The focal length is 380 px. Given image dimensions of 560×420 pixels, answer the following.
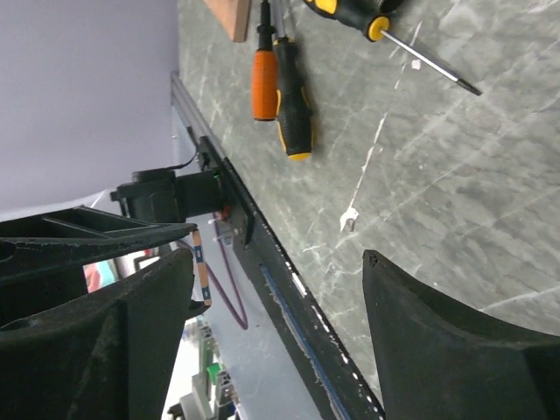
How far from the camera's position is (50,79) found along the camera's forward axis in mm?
625

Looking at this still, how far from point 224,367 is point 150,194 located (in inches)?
20.88

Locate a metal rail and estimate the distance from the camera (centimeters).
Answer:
(281, 262), 45.4 centimeters

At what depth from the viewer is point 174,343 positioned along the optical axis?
0.125 metres

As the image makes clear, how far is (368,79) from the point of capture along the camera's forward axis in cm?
25.7

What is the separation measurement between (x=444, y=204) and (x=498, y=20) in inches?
3.89

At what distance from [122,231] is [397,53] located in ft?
0.618

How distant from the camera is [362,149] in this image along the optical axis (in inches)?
10.97

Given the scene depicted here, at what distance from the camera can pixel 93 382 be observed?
76 mm

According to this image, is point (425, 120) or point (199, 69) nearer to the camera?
point (425, 120)

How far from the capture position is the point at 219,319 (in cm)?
79.5

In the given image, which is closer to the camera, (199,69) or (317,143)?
(317,143)

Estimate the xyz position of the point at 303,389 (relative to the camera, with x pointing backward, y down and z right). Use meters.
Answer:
(-0.469, 0.223, 0.029)

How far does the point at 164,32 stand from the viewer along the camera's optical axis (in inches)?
25.65

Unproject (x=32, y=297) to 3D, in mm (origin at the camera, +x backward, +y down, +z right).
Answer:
(-191, 44, -123)

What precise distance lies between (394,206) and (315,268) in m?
0.143

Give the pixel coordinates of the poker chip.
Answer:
[199,262]

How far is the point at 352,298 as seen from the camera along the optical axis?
33.4 centimetres

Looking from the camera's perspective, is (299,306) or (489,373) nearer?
(489,373)
